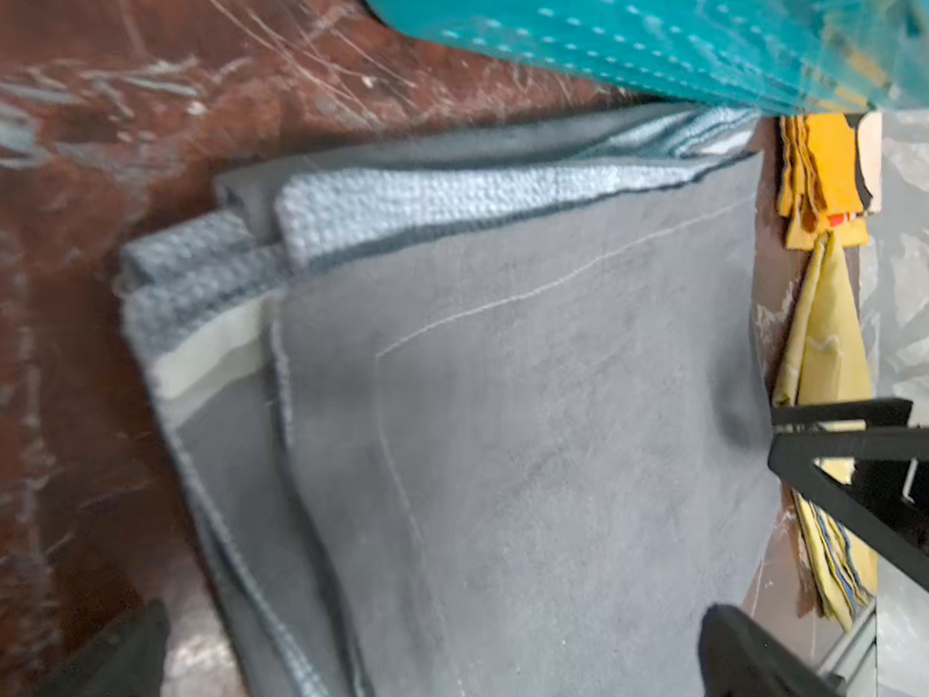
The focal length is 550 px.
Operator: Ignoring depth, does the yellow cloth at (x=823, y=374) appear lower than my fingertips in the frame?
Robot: no
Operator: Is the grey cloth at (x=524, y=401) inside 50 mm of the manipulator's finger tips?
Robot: no
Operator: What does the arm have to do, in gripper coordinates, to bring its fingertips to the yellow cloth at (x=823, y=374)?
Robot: 283 mm right, 117 mm down and 270 mm forward
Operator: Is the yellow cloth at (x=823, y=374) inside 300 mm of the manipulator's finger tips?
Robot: no
